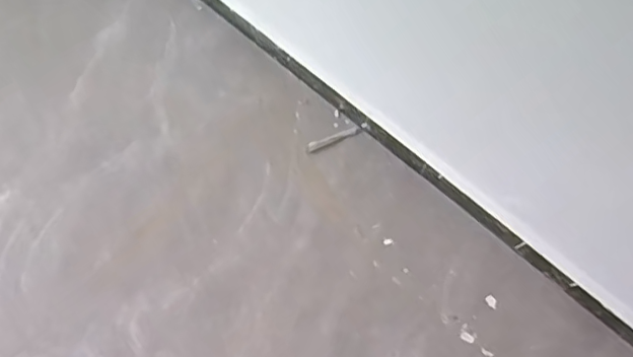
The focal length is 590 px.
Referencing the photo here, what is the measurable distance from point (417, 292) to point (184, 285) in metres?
0.438

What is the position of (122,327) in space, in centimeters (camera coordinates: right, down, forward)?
(-35.7, 27.3, 108.9)

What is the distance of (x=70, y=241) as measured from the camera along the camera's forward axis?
1133 mm

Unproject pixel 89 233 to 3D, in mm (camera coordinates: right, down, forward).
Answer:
(-434, 106, 1134)

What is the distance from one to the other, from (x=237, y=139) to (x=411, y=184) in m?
0.361

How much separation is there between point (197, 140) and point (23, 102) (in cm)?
40.5

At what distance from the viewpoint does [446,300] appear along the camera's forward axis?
1.108m

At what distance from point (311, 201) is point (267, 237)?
0.115 metres

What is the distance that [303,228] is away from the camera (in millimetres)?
1154

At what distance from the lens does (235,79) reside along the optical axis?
4.130 feet

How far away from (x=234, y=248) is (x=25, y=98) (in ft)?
1.919

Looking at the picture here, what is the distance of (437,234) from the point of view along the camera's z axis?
1140 mm

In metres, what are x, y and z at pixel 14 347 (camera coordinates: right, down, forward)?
(-0.553, 0.310, 1.086)

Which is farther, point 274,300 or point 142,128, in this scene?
point 142,128

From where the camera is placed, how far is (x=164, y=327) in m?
1.092

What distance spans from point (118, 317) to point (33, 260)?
7.97 inches

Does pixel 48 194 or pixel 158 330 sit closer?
pixel 158 330

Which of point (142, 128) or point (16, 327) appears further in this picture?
point (142, 128)

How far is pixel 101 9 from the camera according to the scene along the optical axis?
1.313 m

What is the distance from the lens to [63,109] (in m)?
1.276

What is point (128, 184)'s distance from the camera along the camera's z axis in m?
1.152
